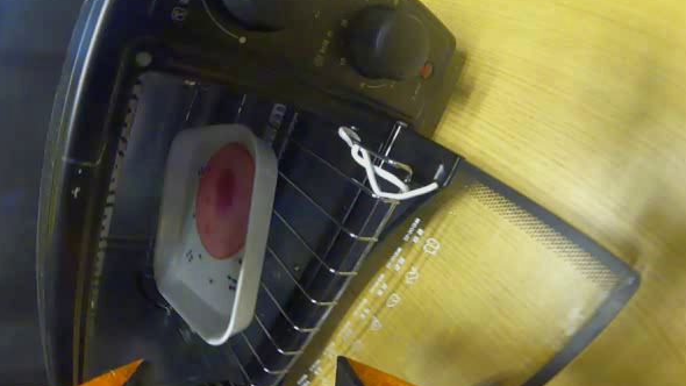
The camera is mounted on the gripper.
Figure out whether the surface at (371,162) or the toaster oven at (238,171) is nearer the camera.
the surface at (371,162)
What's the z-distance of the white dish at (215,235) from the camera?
24.3 centimeters
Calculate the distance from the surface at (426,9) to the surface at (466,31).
6.8 centimeters
